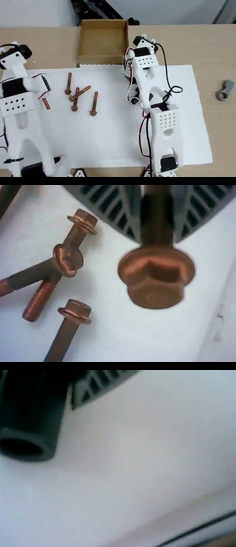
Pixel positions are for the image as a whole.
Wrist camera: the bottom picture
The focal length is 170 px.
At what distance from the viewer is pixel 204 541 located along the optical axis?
14.2 centimetres

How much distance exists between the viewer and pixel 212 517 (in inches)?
5.54

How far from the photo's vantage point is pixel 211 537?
141 mm

